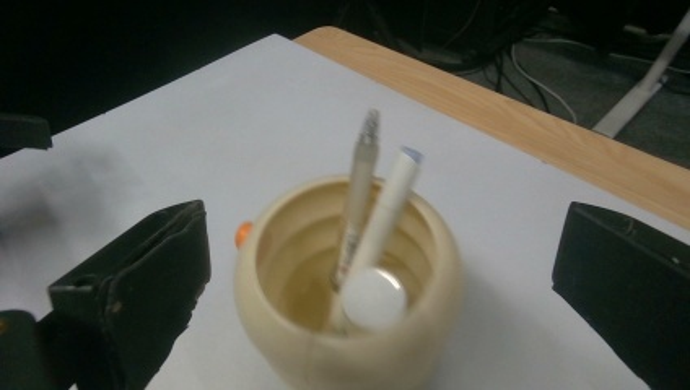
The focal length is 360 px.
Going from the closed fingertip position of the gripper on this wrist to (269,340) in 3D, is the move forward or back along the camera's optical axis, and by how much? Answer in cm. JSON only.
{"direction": "forward", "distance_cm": 2.2}

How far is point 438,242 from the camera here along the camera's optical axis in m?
0.151

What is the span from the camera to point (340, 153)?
0.335 m

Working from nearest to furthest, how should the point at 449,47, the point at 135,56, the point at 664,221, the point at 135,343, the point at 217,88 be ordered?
the point at 135,343
the point at 664,221
the point at 217,88
the point at 135,56
the point at 449,47

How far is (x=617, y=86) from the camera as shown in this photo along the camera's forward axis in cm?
138.4

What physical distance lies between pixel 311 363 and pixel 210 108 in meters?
0.345

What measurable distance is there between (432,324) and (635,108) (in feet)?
5.047

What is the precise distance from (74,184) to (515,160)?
41.0cm

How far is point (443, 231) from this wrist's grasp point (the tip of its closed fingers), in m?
0.058

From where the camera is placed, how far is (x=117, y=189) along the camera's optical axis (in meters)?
0.325

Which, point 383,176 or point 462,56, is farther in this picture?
point 462,56

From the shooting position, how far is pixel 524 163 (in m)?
0.310

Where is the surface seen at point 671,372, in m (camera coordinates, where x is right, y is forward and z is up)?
(0.058, 0.063, -0.032)

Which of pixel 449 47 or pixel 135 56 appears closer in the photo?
pixel 135 56

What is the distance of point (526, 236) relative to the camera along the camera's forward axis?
26.3 cm

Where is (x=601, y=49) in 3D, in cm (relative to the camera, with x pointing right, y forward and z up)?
(101.3, 138.4, 57.3)

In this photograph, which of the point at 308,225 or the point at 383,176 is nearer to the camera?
the point at 308,225

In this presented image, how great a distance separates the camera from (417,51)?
1473mm

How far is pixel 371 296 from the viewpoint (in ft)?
0.451

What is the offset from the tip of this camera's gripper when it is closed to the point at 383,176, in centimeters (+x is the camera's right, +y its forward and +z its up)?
(2.5, 20.0, 2.3)

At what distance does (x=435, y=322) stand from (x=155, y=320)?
100 millimetres

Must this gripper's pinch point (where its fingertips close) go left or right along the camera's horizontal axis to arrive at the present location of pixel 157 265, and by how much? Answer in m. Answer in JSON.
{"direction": "left", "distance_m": 0.044}

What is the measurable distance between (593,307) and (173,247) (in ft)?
0.299

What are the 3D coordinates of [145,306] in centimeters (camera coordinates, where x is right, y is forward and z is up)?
(-3.6, 6.4, -2.0)

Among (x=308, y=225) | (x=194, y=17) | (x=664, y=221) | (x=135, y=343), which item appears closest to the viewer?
(x=135, y=343)

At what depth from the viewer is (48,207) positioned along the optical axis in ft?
1.038

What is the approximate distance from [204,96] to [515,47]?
164.4 cm
